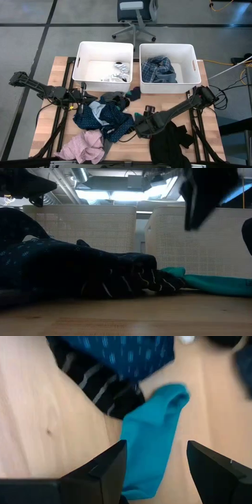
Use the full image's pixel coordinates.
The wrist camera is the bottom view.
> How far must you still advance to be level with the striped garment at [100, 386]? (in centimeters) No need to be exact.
8 cm
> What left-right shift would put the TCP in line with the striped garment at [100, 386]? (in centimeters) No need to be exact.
Left 6 cm
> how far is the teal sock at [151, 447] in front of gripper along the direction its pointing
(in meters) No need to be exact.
0.07 m
